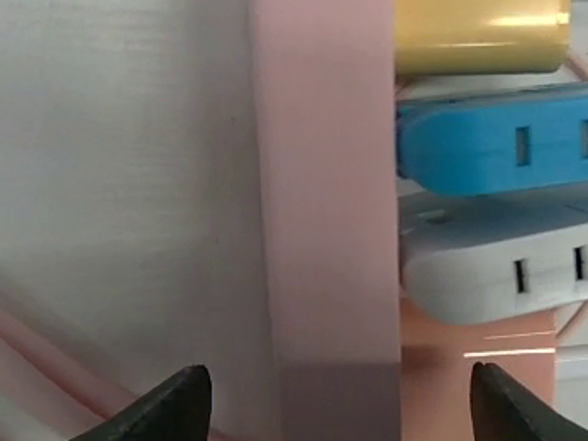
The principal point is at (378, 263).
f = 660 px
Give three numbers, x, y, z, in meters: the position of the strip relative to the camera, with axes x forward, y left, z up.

(0.128, 0.010, 0.014)

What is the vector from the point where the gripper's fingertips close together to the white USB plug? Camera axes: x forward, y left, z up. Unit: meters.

(0.029, -0.062, -0.001)

